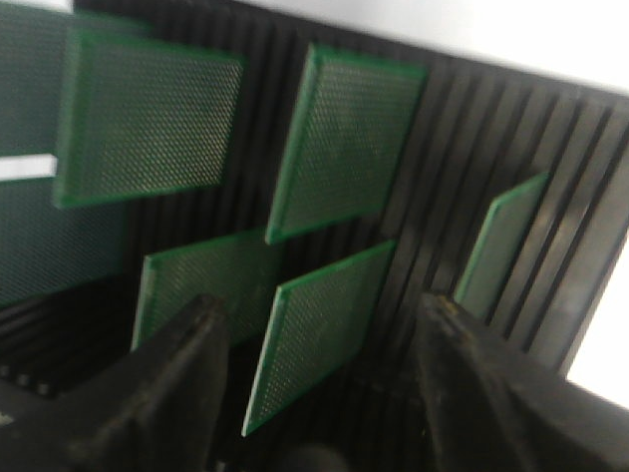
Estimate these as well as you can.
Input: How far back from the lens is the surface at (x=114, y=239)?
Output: ~25.0 cm
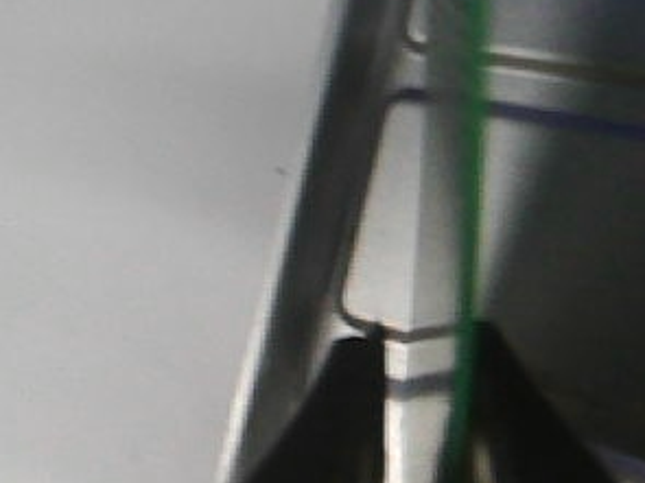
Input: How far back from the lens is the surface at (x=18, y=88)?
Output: ~21.8 cm
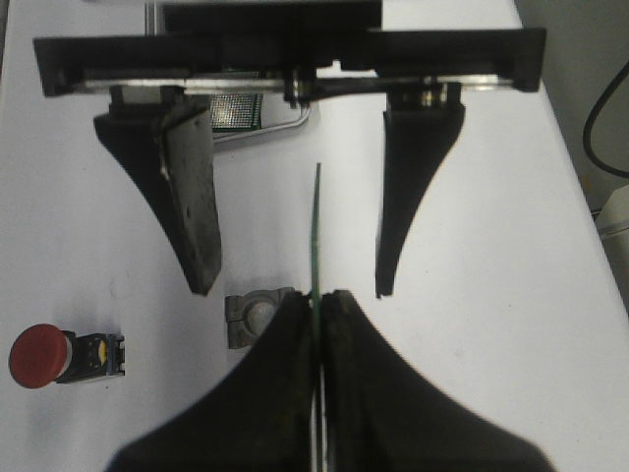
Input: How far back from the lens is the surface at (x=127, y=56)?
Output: ~15.5 cm
